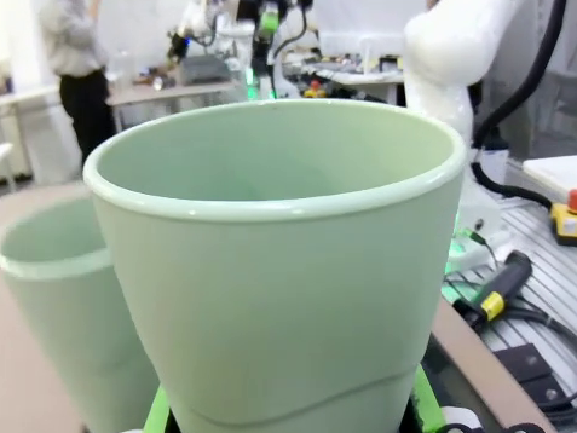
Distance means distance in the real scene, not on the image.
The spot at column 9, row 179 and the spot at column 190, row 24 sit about 2.33 m from each other.
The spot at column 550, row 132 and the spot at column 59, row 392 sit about 3.85 m from each other.
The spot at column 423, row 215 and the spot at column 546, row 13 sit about 3.50 m from each other.
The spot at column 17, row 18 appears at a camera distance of 2.78 m.
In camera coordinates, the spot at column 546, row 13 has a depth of 2.62 m.
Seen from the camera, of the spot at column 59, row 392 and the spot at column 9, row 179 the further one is the spot at column 9, row 179.
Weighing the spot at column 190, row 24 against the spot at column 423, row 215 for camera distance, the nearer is the spot at column 423, row 215.
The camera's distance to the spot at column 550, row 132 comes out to 3.20 m.
